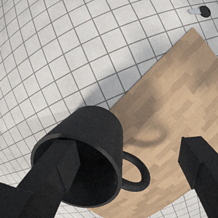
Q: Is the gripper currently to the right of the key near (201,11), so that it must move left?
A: no
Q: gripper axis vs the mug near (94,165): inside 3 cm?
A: no
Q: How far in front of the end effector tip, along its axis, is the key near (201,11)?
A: around 9.3 cm
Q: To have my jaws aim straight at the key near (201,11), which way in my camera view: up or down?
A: up
